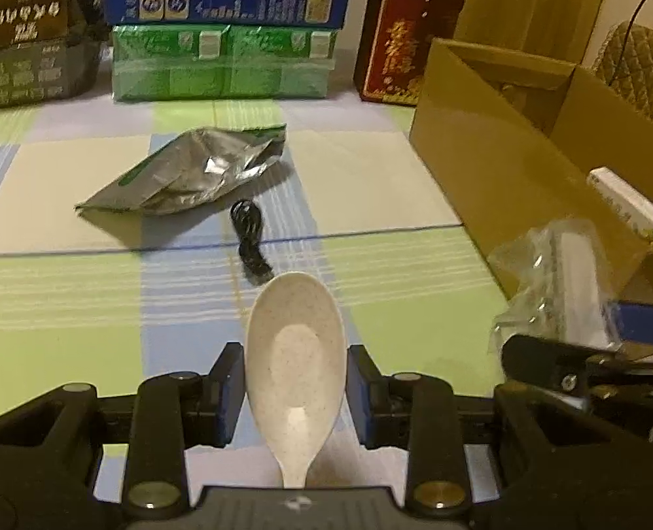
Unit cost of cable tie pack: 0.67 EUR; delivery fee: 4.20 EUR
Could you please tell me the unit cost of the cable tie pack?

The unit cost of the cable tie pack is 0.67 EUR.

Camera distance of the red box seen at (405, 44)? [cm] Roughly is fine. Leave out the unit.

54

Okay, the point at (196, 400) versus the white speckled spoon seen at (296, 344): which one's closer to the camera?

point at (196, 400)

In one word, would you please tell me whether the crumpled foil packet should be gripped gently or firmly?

Gently

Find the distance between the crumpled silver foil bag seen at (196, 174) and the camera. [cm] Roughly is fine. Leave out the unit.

38

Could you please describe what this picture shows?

A black gripper holds a pale utensil above a table with a checked cloth, with a shiny packet, a bundled black cable and several boxes around it.

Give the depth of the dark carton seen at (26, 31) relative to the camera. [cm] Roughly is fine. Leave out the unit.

41

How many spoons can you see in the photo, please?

There is one spoon.

